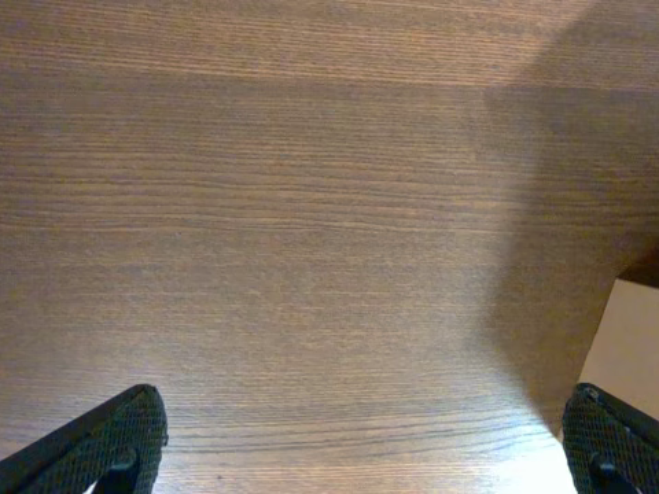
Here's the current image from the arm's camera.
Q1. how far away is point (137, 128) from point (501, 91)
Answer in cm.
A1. 25.1

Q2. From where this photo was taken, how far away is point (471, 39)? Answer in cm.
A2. 30.2

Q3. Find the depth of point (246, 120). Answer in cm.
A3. 30.9

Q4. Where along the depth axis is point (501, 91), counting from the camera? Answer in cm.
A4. 30.5

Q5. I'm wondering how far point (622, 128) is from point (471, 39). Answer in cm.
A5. 12.9

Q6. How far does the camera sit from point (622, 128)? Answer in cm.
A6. 30.7

